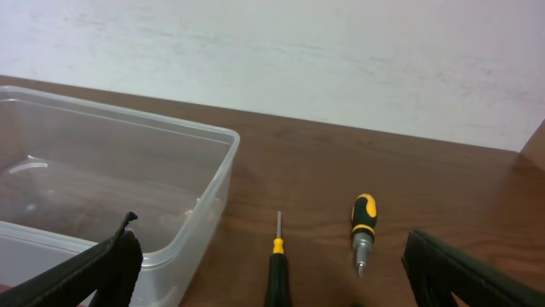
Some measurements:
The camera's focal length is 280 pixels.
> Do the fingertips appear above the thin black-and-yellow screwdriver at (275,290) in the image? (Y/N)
Y.
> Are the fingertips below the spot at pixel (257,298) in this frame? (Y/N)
N.
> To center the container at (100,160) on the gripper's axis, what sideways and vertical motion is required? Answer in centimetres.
The in-plane displacement from the gripper axis to the container at (100,160) amounts to 21.9 cm left and 8.5 cm down.
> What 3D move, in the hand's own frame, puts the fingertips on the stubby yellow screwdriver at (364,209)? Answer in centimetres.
Move 11.6 cm right, 13.6 cm down and 21.3 cm forward.
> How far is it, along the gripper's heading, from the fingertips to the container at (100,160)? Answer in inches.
9.6 in from the fingertips.
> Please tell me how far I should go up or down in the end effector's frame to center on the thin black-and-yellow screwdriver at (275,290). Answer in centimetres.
Move 15.1 cm down.
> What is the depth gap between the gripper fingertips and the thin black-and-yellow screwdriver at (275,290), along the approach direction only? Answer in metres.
Estimated 0.107 m.
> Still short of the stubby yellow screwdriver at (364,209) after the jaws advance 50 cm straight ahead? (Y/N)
N
